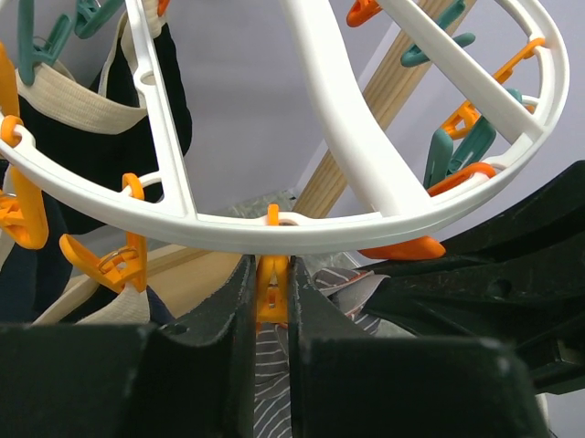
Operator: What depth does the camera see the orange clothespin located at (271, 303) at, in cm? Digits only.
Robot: 13.3
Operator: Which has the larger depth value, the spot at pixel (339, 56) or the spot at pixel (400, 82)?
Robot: spot at pixel (400, 82)
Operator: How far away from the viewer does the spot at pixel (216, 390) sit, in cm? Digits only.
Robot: 5.9
